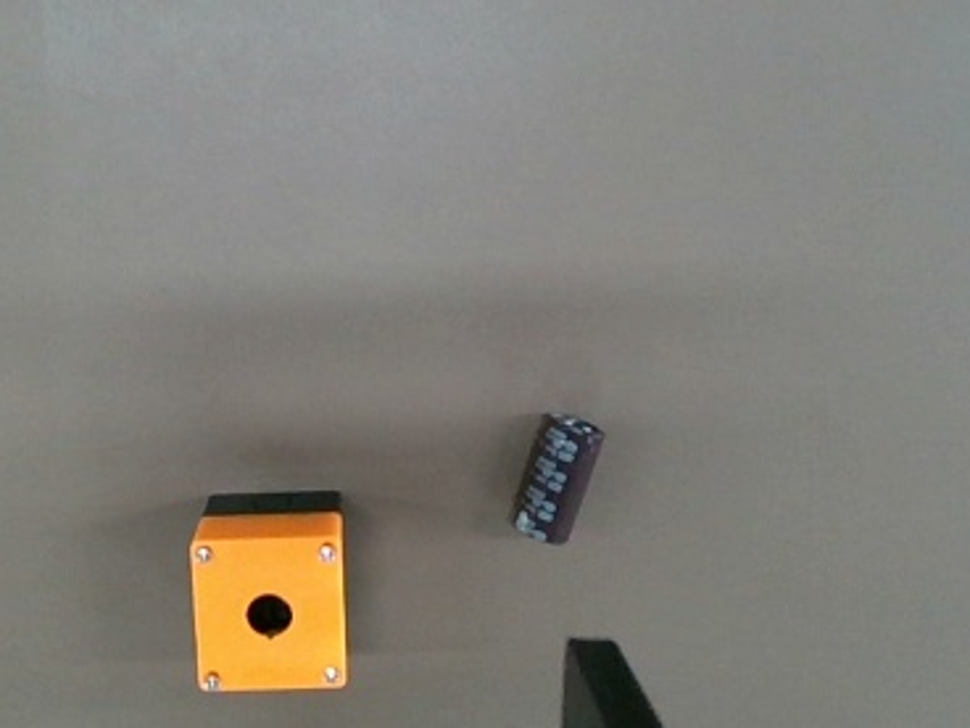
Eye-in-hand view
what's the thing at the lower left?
orange and black box with a round hole
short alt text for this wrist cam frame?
Two small objects on a plain grey surface
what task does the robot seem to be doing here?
probably picking up objects off a surface
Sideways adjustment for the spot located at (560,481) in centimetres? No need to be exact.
From here, 12 cm right.
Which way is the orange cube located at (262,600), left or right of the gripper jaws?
Easy: left.
